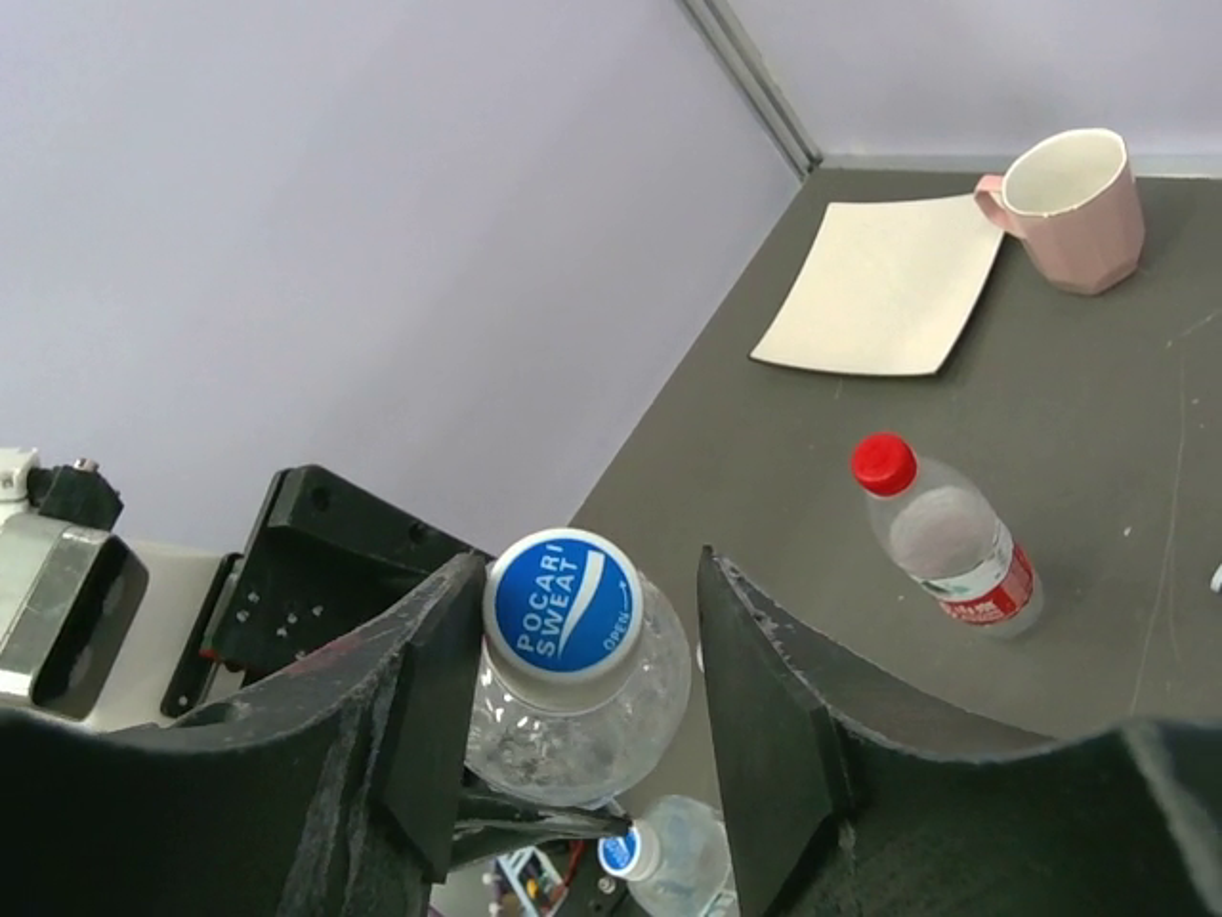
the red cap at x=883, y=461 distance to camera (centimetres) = 39.3
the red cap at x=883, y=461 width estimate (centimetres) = 3.5
